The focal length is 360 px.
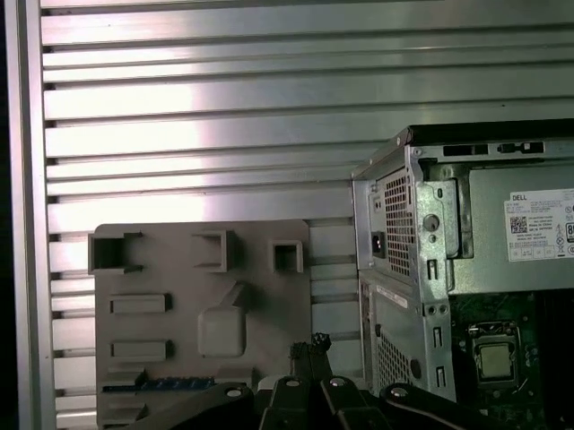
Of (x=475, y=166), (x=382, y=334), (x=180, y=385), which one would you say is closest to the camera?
(x=475, y=166)

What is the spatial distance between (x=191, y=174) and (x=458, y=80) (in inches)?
11.88

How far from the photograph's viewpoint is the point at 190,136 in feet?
1.210

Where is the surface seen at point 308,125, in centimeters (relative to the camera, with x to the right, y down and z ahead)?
(2.3, -9.7, 37.1)

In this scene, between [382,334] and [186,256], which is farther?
[186,256]

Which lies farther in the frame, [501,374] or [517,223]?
[501,374]

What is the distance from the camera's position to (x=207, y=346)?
0.220 m

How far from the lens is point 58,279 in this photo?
364 mm

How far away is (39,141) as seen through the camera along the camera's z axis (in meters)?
0.365

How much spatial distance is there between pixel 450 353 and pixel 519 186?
4.31 inches

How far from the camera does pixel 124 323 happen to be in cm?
35.5

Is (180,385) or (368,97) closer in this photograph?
(180,385)

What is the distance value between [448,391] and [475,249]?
0.084m

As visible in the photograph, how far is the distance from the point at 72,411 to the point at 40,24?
405mm

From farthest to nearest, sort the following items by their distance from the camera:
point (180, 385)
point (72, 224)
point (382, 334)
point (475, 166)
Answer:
point (72, 224) > point (180, 385) > point (382, 334) > point (475, 166)

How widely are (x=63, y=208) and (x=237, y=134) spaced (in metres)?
0.196

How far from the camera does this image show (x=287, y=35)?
1.228 ft

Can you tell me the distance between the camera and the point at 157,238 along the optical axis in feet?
1.179

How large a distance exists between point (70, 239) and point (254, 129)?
223mm

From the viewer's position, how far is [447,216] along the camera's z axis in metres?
0.202

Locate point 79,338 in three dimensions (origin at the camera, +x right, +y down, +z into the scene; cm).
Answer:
(-21.4, 12.3, 36.1)

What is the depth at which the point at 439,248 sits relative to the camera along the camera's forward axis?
200mm

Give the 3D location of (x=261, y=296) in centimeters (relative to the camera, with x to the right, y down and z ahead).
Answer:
(-2.6, 7.9, 36.0)
